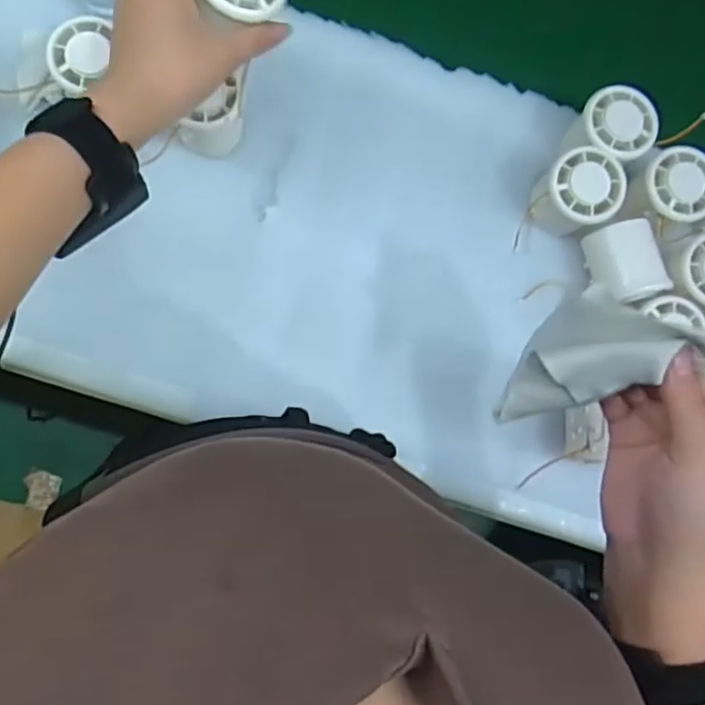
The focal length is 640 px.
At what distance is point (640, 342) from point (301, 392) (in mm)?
254

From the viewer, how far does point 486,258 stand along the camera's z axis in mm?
513

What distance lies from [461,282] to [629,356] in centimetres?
22.3

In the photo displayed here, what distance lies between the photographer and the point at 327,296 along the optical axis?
0.495m

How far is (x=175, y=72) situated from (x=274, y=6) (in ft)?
0.261

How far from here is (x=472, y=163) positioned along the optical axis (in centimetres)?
51.7

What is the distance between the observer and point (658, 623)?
30.2 cm

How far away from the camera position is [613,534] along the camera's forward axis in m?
0.323

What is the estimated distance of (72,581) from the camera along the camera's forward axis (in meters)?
0.159

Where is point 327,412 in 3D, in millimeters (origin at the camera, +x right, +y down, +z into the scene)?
(-19, 45, 480)

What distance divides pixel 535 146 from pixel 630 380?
27.9 cm

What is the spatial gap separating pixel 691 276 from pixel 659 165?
8.7 centimetres

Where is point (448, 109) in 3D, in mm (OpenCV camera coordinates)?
(77, -195, 515)

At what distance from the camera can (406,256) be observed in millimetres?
509

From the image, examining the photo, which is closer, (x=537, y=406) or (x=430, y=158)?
(x=537, y=406)

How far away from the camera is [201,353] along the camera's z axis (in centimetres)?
47.7

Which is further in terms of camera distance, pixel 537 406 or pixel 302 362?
pixel 302 362

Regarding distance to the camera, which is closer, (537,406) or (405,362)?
(537,406)

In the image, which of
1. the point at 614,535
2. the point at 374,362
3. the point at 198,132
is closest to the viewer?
the point at 614,535

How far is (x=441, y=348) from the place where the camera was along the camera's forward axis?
50.2cm

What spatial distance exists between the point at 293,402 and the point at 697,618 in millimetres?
284

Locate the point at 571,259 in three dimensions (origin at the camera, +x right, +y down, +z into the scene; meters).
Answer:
(0.173, -0.074, 0.506)

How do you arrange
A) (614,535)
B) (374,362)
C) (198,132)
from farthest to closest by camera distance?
(374,362)
(198,132)
(614,535)
